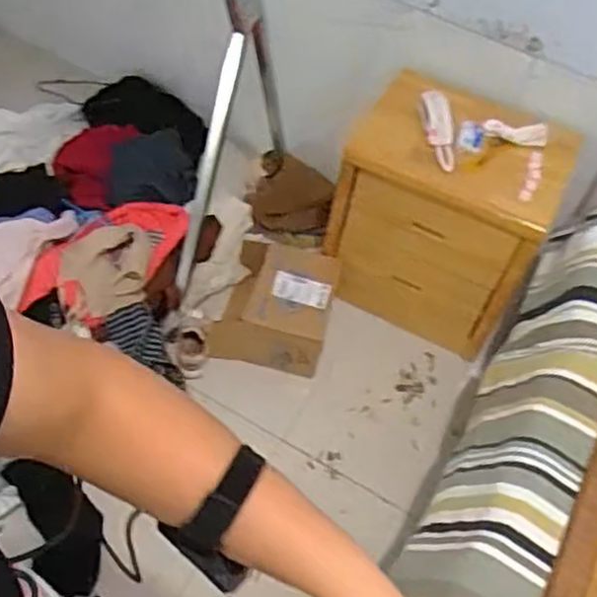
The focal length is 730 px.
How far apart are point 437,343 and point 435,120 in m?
0.533

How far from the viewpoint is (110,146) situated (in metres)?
1.860

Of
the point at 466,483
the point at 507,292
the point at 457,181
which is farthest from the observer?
the point at 507,292

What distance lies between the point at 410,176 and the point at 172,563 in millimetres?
880

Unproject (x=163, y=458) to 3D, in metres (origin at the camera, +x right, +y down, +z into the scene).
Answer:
(-0.079, 0.093, 0.425)

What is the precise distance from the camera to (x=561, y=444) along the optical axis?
1.205m

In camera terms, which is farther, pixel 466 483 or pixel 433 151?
pixel 433 151

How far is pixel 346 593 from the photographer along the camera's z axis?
0.462 meters

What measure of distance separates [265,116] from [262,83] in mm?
120

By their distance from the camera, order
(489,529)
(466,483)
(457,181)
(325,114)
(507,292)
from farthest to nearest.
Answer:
(325,114) → (507,292) → (457,181) → (466,483) → (489,529)

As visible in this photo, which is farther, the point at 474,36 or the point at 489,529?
the point at 474,36

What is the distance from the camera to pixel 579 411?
123.9 centimetres

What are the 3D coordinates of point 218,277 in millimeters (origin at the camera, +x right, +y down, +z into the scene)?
(-198, -51, 1801)

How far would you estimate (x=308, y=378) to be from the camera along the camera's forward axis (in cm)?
167.2

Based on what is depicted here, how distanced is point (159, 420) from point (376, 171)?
1138 mm

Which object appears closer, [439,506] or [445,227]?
[439,506]

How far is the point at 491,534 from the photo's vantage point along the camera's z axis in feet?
3.599

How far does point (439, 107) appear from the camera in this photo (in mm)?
1532

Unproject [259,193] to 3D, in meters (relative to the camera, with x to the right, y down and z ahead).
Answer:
(-0.106, -0.277, 1.942)

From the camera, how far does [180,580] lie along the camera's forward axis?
136.0 centimetres

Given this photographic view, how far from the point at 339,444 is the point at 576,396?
20.97 inches

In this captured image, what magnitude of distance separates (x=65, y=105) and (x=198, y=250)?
624mm

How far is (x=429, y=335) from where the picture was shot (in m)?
1.752
